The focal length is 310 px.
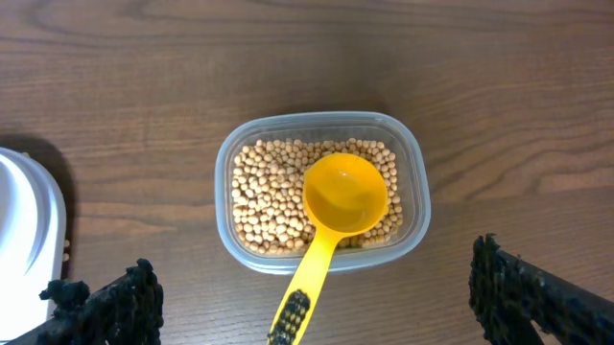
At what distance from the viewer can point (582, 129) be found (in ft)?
1.150

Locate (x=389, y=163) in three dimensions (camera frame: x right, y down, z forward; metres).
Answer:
(0.073, -0.006, 0.268)

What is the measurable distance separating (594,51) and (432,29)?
0.205 m

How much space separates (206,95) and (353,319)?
265mm

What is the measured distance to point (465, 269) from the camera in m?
0.302

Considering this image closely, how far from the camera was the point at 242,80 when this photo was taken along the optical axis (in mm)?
333

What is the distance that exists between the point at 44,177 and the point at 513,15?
540 millimetres

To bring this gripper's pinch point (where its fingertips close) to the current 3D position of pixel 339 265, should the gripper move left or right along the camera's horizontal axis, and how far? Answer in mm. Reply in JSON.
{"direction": "right", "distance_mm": 26}

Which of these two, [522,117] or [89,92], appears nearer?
[89,92]

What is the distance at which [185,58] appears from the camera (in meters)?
0.335

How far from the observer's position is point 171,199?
0.978 feet

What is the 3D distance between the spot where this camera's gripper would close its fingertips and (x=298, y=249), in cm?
13.8

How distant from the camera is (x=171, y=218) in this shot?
0.294 metres

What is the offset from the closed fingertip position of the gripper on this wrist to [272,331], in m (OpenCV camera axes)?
(-0.020, 0.069, 0.106)

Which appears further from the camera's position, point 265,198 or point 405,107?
point 405,107

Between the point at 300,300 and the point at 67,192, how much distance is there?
0.812 feet

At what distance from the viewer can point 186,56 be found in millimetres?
336

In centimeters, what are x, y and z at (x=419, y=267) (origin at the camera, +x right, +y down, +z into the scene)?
(11.2, 9.4, 29.9)

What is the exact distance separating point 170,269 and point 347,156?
19.1cm

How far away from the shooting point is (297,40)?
350 mm

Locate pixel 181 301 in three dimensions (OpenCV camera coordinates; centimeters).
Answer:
(-11.0, 11.8, 27.8)

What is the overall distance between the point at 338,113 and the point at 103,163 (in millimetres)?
233

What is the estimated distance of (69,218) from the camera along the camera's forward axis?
0.943ft

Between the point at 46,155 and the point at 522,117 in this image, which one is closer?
the point at 46,155

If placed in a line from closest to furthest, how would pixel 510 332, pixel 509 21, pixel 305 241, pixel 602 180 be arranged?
pixel 510 332 → pixel 305 241 → pixel 602 180 → pixel 509 21

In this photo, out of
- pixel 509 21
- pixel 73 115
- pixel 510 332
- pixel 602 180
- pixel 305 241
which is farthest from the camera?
pixel 509 21

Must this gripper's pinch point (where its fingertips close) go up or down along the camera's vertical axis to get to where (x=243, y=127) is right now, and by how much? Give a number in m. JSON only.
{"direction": "up", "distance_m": 0.068}
